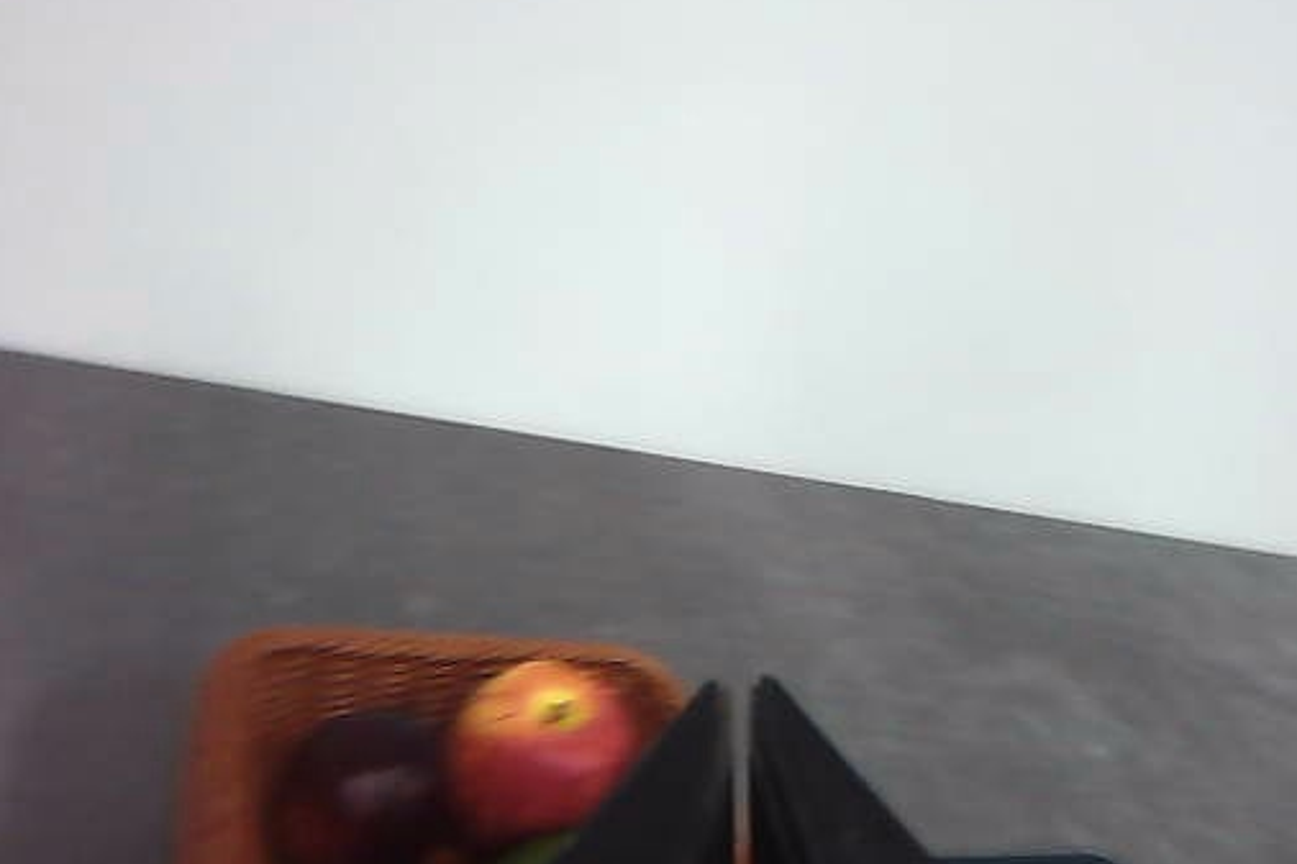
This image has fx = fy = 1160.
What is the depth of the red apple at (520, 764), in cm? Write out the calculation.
True span ≈ 7.4 cm
Endpoints: (463, 822), (602, 682)
Span in the image = √((602 - 463)² + (822 - 682)²) = 197 px
Distance = focal length × true span / span in the image = 1160 × 7.4 / 197 = 43.6 cm
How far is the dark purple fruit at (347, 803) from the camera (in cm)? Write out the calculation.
True span ≈ 5.9 cm
Endpoints: (271, 812), (442, 794)
Span in the image = √((442 - 271)² + (812 - 794)²) = 172 px
Distance = focal length × true span / span in the image = 1160 × 5.9 / 172 = 39.8 cm
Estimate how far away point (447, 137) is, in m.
0.68
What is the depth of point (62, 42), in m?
0.60
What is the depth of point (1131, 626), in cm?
87.8
